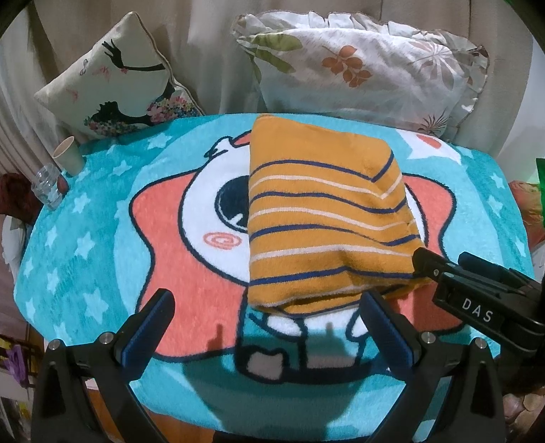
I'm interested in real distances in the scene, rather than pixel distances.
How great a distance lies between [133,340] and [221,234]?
0.674 ft

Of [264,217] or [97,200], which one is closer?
[264,217]

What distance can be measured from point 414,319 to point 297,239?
176 millimetres

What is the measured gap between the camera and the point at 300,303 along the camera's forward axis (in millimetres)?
195

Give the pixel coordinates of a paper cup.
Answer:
[68,155]

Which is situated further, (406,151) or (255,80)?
(255,80)

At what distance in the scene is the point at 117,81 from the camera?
0.845 feet

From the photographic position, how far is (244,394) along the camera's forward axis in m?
0.17

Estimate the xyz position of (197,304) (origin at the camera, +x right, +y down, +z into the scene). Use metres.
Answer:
(-0.083, 0.093, 0.221)

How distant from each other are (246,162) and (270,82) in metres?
0.17

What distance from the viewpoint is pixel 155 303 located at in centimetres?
9.0

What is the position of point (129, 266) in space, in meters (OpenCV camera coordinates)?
(-0.195, 0.061, 0.248)

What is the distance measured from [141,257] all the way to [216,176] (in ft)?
0.53

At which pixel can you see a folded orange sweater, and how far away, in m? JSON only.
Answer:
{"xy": [320, 216], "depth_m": 0.191}

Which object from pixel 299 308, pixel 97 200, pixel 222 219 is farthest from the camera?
pixel 97 200

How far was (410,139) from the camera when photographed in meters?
0.35

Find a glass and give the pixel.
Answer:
(50, 187)

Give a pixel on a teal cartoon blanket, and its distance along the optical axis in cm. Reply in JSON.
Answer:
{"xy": [92, 216], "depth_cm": 29.7}

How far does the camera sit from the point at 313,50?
0.27 m

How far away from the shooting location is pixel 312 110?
387 mm

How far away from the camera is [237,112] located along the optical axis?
46.5cm
